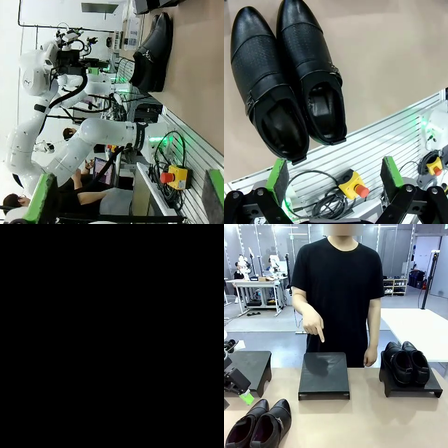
What is the distance between the camera and the point at <42, 75>?
(a) 57 cm
(b) 95 cm
(c) 34 cm
(d) 20 cm
Answer: b
What is the distance between the camera and the point at <165, 158>?
(a) 108 cm
(b) 172 cm
(c) 68 cm
Answer: a
What is the distance between the camera and the point at <54, 22>?
(a) 225 cm
(b) 438 cm
Answer: b
What is the distance between the camera and the point at <211, 92>?
(a) 99 cm
(b) 53 cm
(c) 29 cm
Answer: b
What is the distance between the camera and the point at <142, 125>?
(a) 59 cm
(b) 30 cm
(c) 117 cm
Answer: c
What is the distance between the camera and the point at <179, 13>?
(a) 76 cm
(b) 36 cm
Answer: a
Tell me if the point at <67, 156> is nearer to the camera than 68 cm.
(a) No
(b) Yes
Answer: a
